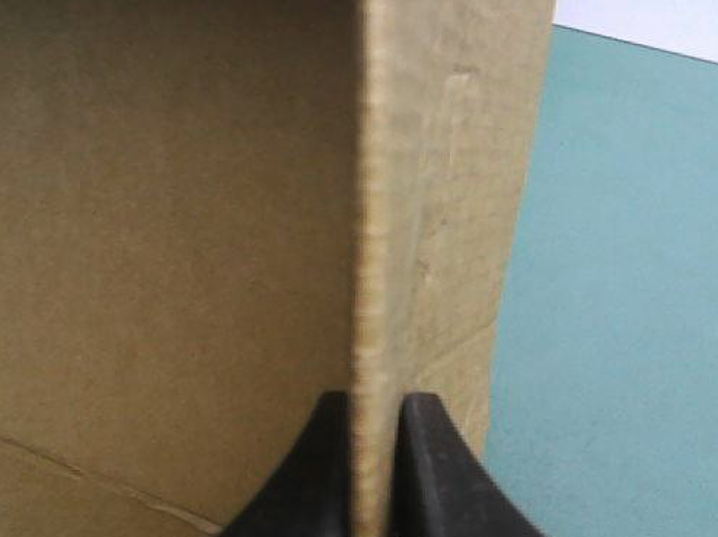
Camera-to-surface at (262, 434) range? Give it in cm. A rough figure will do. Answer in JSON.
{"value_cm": 21}
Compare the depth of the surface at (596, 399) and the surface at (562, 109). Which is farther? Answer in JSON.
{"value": "surface at (562, 109)"}
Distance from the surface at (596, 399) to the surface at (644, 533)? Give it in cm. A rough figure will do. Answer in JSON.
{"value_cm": 8}
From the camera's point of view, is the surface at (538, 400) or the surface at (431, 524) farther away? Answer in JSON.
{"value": "surface at (538, 400)"}
